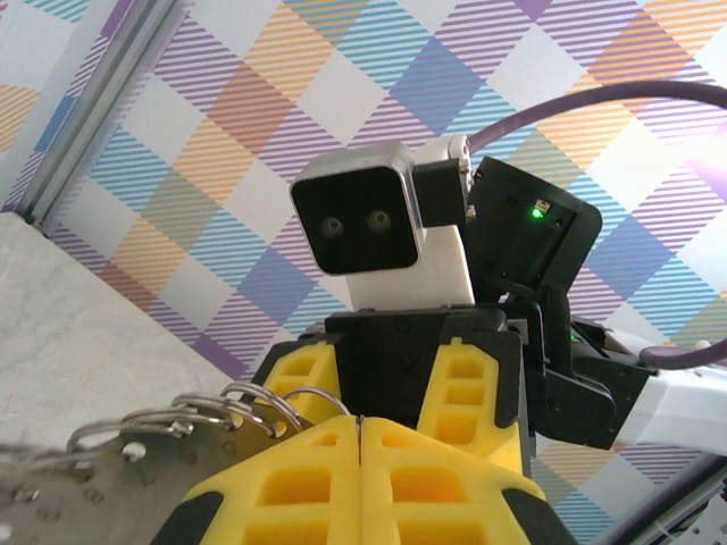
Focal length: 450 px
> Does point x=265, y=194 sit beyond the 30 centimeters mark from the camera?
yep
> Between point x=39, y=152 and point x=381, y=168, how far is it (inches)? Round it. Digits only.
25
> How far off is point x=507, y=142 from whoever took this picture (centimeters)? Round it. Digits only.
59
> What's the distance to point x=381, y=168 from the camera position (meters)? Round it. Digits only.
0.15
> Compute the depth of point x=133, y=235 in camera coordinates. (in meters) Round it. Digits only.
0.66
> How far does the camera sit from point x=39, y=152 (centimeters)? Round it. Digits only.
58
